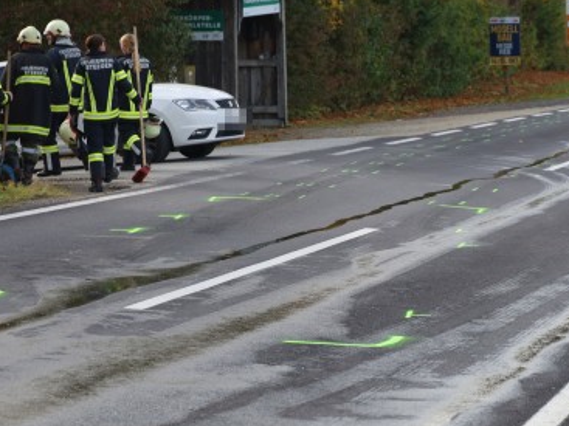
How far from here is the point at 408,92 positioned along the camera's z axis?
40.3 meters

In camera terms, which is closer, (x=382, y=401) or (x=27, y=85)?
(x=382, y=401)

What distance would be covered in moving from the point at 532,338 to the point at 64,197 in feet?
27.4

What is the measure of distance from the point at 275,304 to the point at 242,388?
2.39 meters

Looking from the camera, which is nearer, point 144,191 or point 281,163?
point 144,191

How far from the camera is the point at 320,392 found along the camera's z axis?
7431 millimetres

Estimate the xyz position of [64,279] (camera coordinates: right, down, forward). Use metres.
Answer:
(-1.58, 0.48, 10.96)

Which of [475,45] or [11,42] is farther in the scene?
[475,45]

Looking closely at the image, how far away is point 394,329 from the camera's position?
29.9ft

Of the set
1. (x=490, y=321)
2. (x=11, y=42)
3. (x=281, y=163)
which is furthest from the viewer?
(x=11, y=42)

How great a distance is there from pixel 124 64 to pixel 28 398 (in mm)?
10520

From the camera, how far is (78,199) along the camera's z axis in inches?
637

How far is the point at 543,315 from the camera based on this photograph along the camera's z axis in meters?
9.61

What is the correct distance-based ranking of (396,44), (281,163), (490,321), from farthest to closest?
(396,44)
(281,163)
(490,321)

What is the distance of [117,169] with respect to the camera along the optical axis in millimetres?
18415

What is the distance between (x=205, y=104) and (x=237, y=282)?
37.9 ft

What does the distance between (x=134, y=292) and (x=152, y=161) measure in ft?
38.2

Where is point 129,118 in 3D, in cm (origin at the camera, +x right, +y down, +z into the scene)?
(-183, -112, 1804)

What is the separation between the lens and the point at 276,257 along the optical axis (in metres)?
12.0

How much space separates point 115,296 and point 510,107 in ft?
96.3

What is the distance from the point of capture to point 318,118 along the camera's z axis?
3430cm

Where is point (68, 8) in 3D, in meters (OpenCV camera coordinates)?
(-3.66, -3.48, 25.96)

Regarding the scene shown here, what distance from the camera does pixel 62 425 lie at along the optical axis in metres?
6.81
